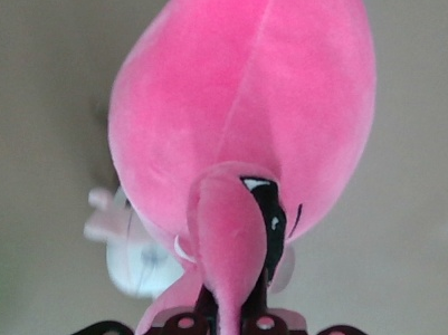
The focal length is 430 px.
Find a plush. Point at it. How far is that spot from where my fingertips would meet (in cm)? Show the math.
Where the fingertips would meet: pixel (236, 310), depth: about 16.4 cm
Plush: pixel (241, 107), depth: about 17.0 cm
Ahead = object depth - fingertip depth = 17.0 - 16.4 = 0.6 cm
Right of the fingertips: about 0.2 cm
Down from the fingertips: about -7.7 cm
Distance = sqrt(ahead^2 + right^2 + down^2) = sqrt(0.6^2 + 0.2^2 + (-7.7)^2) = 7.7 cm
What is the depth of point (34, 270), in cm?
67.5
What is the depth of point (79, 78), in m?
0.486
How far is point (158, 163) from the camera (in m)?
0.175
